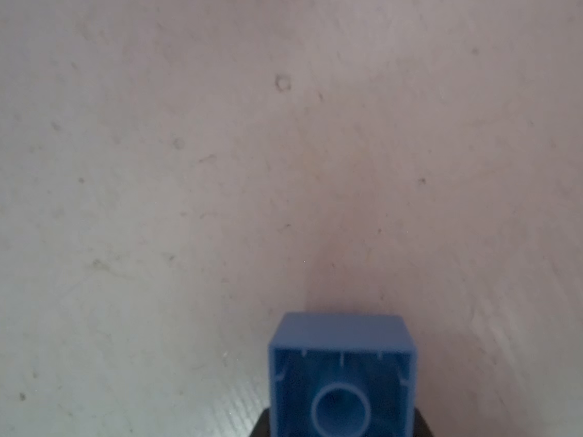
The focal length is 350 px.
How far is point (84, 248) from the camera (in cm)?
10.4
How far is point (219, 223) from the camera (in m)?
0.100
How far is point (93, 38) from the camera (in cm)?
9.7
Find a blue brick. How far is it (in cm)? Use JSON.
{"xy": [340, 358], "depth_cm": 7.9}
